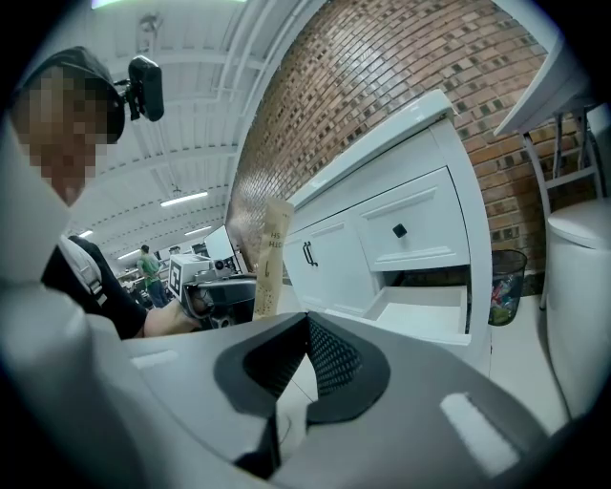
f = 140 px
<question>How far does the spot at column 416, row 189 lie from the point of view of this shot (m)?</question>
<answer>0.280 m</answer>
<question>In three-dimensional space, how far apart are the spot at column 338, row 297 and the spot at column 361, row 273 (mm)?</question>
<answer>200 mm</answer>
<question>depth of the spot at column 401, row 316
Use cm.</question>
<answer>35.6 cm</answer>
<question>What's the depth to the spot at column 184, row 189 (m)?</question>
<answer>2.916 m</answer>
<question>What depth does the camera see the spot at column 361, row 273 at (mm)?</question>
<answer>485 mm</answer>
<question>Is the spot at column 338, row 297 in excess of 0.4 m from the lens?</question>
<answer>yes</answer>
